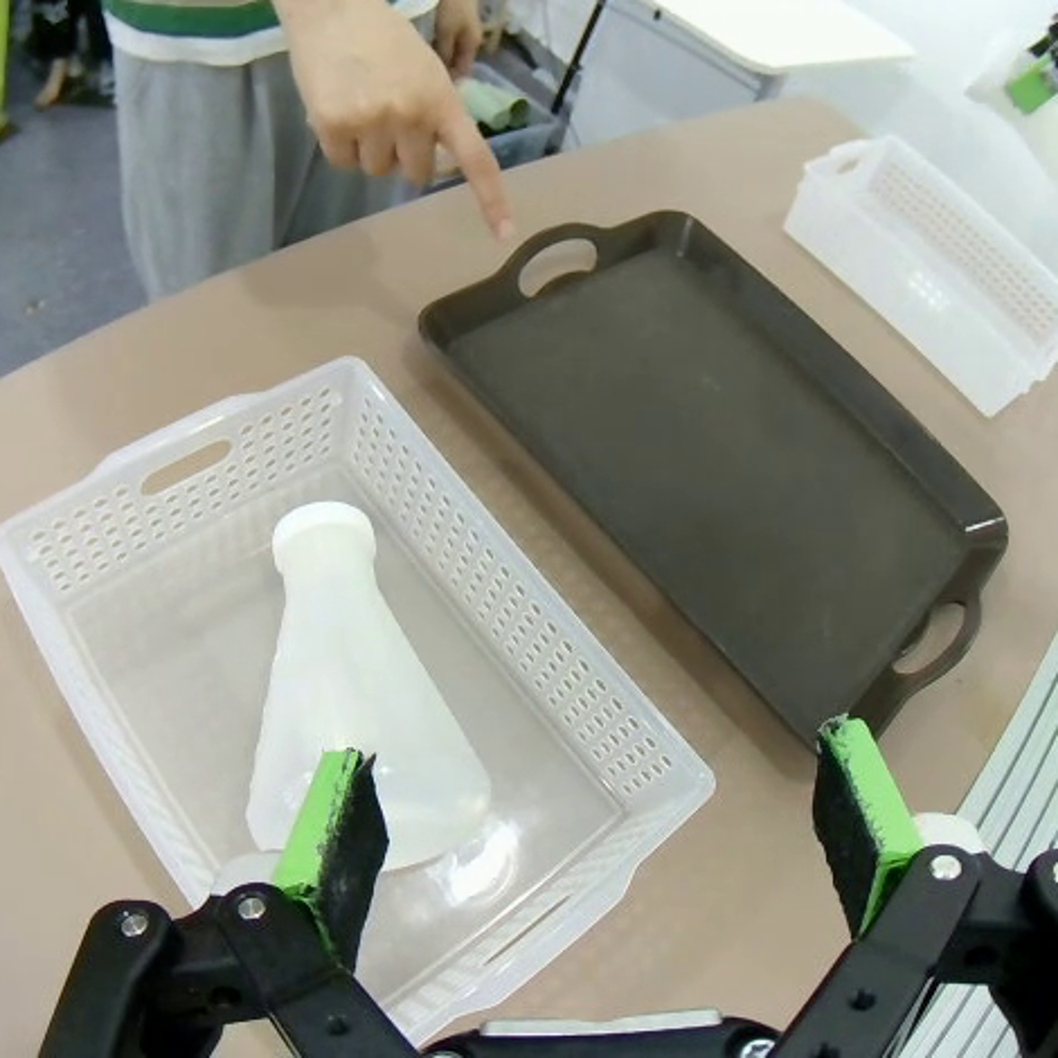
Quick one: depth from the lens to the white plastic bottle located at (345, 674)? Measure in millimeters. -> I'd say 339 millimetres.
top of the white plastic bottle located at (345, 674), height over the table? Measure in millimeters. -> It reaches 78 millimetres.
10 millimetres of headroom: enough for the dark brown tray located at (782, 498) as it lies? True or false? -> false
